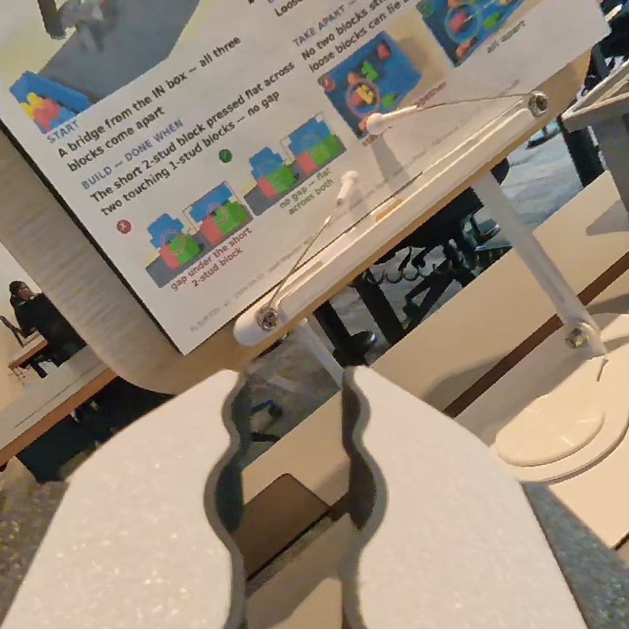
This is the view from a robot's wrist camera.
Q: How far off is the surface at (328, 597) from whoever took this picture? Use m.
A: about 0.341 m
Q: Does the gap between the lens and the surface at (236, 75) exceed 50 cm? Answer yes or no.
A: no
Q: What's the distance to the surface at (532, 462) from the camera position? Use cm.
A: about 33.3 cm
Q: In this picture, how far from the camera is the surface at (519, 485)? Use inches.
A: about 3.6 in
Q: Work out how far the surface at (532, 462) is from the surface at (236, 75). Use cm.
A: about 25.3 cm
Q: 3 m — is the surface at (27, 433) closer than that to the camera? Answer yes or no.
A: yes
